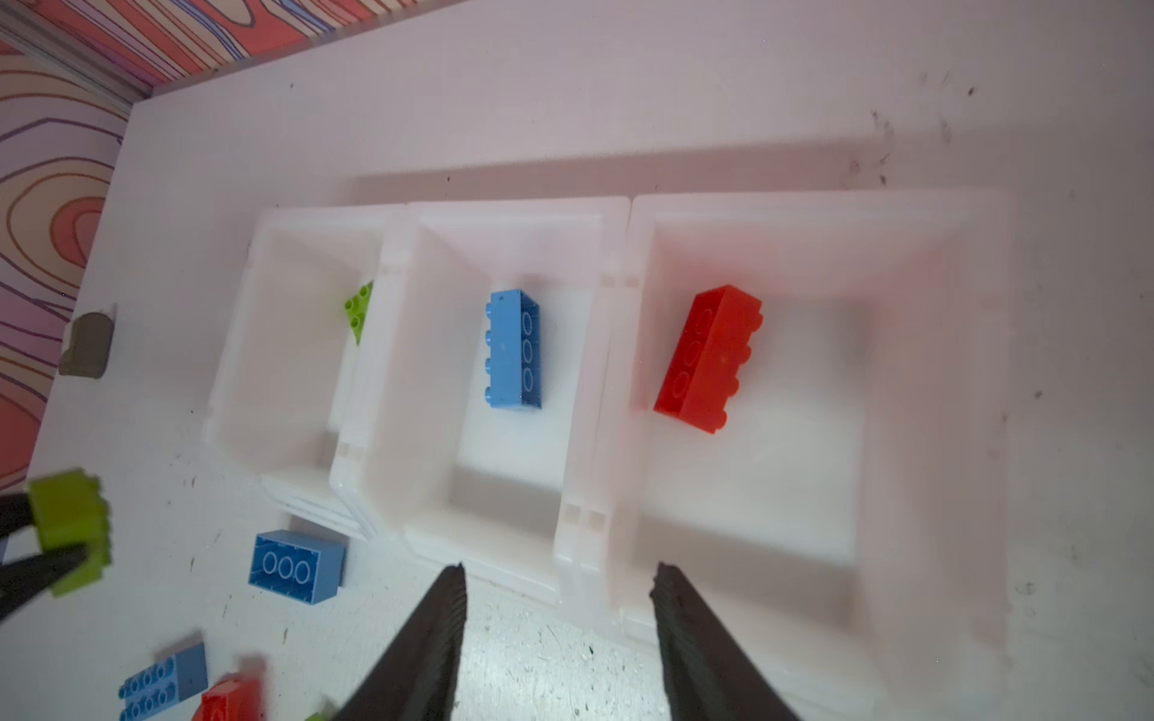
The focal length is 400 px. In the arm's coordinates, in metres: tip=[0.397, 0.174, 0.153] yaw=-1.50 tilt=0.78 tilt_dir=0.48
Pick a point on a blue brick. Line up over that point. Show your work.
Blue brick: at (514, 313)
Going straight down, the gripper lands at: (609, 543)
Error right in the image ≈ -0.062 m
Error up in the image ≈ 0.105 m
Image right, in the arm's axes = (cos(yaw), sin(yaw)) = (cos(-1.50), sin(-1.50)) = (0.071, -0.997)
Image up, in the arm's axes = (-sin(yaw), cos(yaw)) = (0.997, 0.071)
Move = error right * image right + error up * image up = -0.062 * (0.071, -0.997) + 0.105 * (0.997, 0.071) = (0.100, 0.069) m
Target = tip + move = (0.397, 0.174) + (0.100, 0.069) = (0.497, 0.243) m
Distance to move = sqrt(0.100^2 + 0.069^2) = 0.121 m
Lined up to begin with (within 0.02 m)? 0.121 >= 0.02, so no
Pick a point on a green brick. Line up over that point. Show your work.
Green brick: at (78, 506)
Going straight down, the gripper lands at: (609, 543)
Error right in the image ≈ -0.265 m
Error up in the image ≈ 0.007 m
Image right, in the arm's axes = (cos(yaw), sin(yaw)) = (cos(-1.50), sin(-1.50)) = (0.071, -0.997)
Image up, in the arm's axes = (-sin(yaw), cos(yaw)) = (0.997, 0.071)
Move = error right * image right + error up * image up = -0.265 * (0.071, -0.997) + 0.007 * (0.997, 0.071) = (-0.012, 0.265) m
Target = tip + move = (0.397, 0.174) + (-0.012, 0.265) = (0.385, 0.439) m
Distance to move = sqrt((-0.012)^2 + 0.265^2) = 0.265 m
Lined up to begin with (within 0.02 m)? 0.265 >= 0.02, so no
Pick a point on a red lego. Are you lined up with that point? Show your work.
Red lego: at (723, 321)
Going straight down, the gripper lands at: (609, 543)
Error right in the image ≈ 0.047 m
Error up in the image ≈ 0.086 m
Image right, in the arm's axes = (cos(yaw), sin(yaw)) = (cos(-1.50), sin(-1.50)) = (0.071, -0.997)
Image up, in the arm's axes = (-sin(yaw), cos(yaw)) = (0.997, 0.071)
Move = error right * image right + error up * image up = 0.047 * (0.071, -0.997) + 0.086 * (0.997, 0.071) = (0.089, -0.041) m
Target = tip + move = (0.397, 0.174) + (0.089, -0.041) = (0.486, 0.133) m
Distance to move = sqrt(0.089^2 + (-0.041)^2) = 0.098 m
Lined up (within 0.02 m)? 0.098 >= 0.02, so no
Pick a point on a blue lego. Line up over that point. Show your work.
Blue lego: at (298, 562)
Going straight down, the gripper lands at: (609, 543)
Error right in the image ≈ -0.229 m
Error up in the image ≈ -0.033 m
Image right, in the arm's axes = (cos(yaw), sin(yaw)) = (cos(-1.50), sin(-1.50)) = (0.071, -0.997)
Image up, in the arm's axes = (-sin(yaw), cos(yaw)) = (0.997, 0.071)
Move = error right * image right + error up * image up = -0.229 * (0.071, -0.997) + (-0.033) * (0.997, 0.071) = (-0.049, 0.226) m
Target = tip + move = (0.397, 0.174) + (-0.049, 0.226) = (0.348, 0.400) m
Distance to move = sqrt((-0.049)^2 + 0.226^2) = 0.231 m
Lined up to begin with (within 0.02 m)? 0.231 >= 0.02, so no
